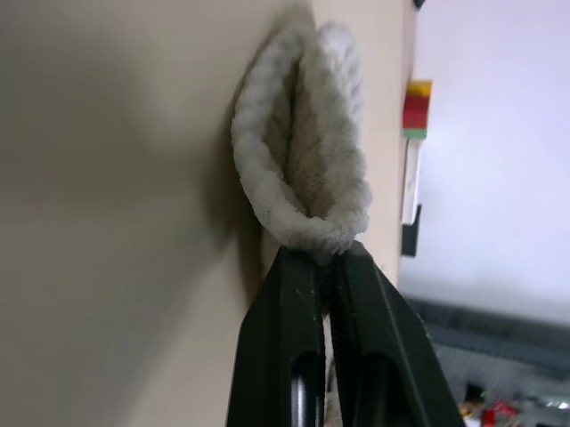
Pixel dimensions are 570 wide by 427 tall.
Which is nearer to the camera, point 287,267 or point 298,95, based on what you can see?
point 287,267

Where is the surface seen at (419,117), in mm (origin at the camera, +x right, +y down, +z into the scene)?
(218, -158, 564)

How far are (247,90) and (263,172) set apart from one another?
2.3 centimetres

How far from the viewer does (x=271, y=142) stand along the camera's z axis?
0.099 m

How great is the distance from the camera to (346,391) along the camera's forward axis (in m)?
0.066

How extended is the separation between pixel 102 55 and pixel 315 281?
0.060 metres

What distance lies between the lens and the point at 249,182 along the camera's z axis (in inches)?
3.38

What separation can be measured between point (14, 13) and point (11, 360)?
0.189 feet

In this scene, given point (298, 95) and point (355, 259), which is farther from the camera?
point (298, 95)

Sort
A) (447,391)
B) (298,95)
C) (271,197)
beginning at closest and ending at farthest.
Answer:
(447,391) → (271,197) → (298,95)

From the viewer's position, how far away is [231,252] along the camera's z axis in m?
0.100

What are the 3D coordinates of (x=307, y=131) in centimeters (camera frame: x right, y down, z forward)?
(0.7, -2.4, 10.2)

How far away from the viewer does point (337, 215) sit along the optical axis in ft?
0.262

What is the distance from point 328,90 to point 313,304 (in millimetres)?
65

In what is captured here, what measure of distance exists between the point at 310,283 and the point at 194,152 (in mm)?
40

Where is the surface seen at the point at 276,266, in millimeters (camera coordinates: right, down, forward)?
(-2, 11, 72)

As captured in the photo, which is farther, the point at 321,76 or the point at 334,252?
the point at 321,76

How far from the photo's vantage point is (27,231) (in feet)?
0.196

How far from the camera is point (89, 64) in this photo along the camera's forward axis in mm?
65

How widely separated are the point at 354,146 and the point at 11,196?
0.252 feet

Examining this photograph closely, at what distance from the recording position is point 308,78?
103mm

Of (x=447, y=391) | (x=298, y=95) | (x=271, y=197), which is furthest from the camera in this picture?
(x=298, y=95)

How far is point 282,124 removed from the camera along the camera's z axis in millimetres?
101
